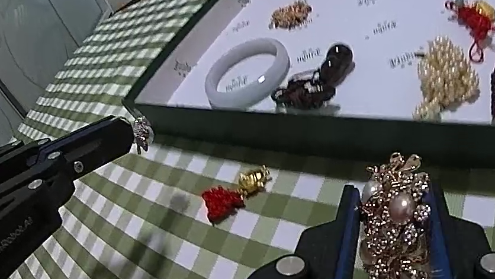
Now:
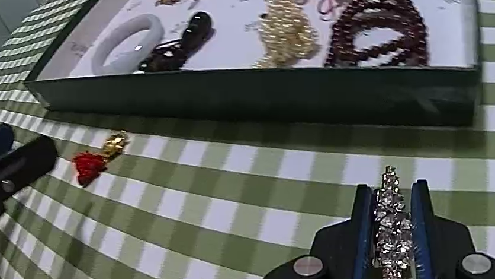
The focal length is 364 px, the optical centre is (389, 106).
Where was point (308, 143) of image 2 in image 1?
[489, 190]
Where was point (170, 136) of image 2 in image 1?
[325, 177]
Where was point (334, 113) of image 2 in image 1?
out of view
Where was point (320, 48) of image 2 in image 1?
[480, 93]
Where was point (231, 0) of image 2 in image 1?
[364, 31]
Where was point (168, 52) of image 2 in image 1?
[308, 85]
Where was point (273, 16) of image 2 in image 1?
[438, 58]
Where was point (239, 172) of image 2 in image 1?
hidden
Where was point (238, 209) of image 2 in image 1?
hidden
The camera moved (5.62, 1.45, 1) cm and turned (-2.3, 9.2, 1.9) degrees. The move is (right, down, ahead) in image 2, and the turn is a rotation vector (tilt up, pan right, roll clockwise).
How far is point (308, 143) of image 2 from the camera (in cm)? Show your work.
Match in image 1: (489, 190)
Lens distortion: small
Corrected for the turn = (489, 190) rotated by (2.3, -9.2, -1.9) degrees = (430, 170)
Shift in x = 430 - 308 = 122 px
Pixels from centre = 430 - 389 = 41 px
Depth = (focal length · move right - pixels from centre · move ahead) / shift = (364 · 5.62 - 41 · 1) / 122 = (2045.68 - 41) / 122 = 2004.68 / 122 = 16.4 cm
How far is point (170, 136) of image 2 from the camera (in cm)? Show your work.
Match in image 1: (325, 177)
Lens distortion: too large to triangulate
Depth ≈ 16.8 cm
